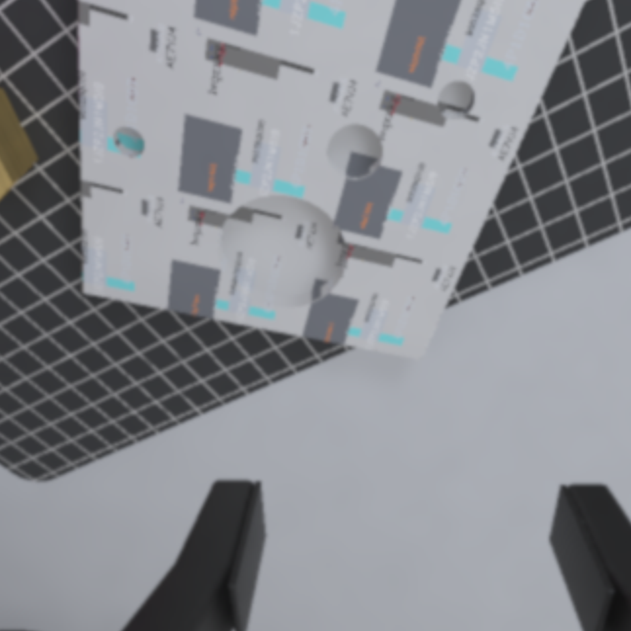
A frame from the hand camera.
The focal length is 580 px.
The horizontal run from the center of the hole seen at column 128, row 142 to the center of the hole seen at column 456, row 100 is 10.2cm.
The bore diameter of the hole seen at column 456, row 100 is 1.1cm.
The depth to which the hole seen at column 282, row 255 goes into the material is 0.8cm.
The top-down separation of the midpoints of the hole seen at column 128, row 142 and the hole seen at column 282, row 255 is 6.1cm.
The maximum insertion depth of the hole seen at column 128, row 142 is 0.5cm.
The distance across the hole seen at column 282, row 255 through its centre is 4.6cm.
